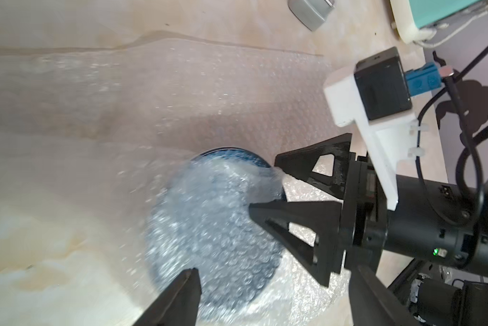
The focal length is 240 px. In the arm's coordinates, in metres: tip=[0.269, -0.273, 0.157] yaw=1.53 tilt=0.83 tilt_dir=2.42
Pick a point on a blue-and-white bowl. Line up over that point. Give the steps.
Blue-and-white bowl: at (216, 238)
Going straight down, the gripper lands at: (199, 241)
Offset right in the image ~ 0.012 m
Offset up in the image ~ 0.000 m
Image right, in the arm's axes = (cos(yaw), sin(yaw)) = (cos(1.53), sin(1.53)) = (0.041, 0.999)
Image up, in the arm's axes = (-sin(yaw), cos(yaw)) = (-0.999, 0.041)
Move = offset right * image right + offset up * image up = 0.012 * (0.041, 0.999) + 0.000 * (-0.999, 0.041) = (0.000, 0.012) m
Target = tip + move = (0.269, -0.273) + (0.000, 0.012) = (0.269, -0.261) m
Distance to move = sqrt(0.000**2 + 0.012**2) = 0.012 m
Lined up already (within 0.02 m)? 0.012 < 0.02, so yes
